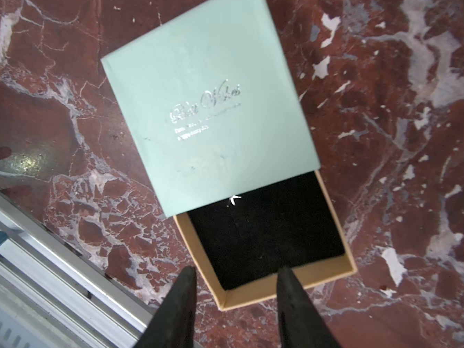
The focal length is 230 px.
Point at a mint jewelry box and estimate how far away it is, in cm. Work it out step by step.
Position in the image: (201, 81)
Opposite edges: (179, 16), (273, 296)
Span in the image = sqrt((273 - 179)**2 + (296 - 16)**2) = 295 px
Actual span ~ 15.7 cm
Distance from the camera = focal length * actual span / span in the image = 230 * 15.7 / 295 = 12.2 cm
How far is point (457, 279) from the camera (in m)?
0.155
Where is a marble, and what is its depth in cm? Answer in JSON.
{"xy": [425, 27], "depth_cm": 13.1}
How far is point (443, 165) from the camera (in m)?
0.143
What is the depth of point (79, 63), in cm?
16.6
